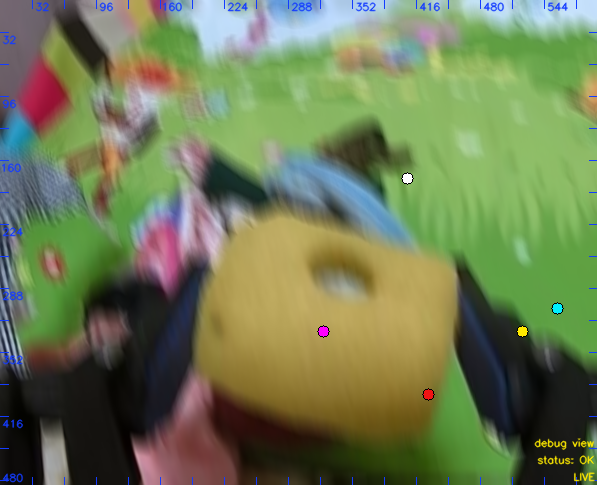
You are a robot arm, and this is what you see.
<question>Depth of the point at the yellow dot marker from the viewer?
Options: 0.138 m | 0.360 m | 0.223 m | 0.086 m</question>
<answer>0.086 m</answer>
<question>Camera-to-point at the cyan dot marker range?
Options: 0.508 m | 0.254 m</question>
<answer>0.254 m</answer>
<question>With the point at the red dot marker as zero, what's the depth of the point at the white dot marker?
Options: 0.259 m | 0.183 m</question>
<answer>0.259 m</answer>
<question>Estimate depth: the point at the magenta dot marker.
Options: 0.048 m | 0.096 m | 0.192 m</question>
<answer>0.096 m</answer>
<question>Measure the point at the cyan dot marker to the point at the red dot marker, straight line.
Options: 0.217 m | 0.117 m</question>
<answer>0.217 m</answer>
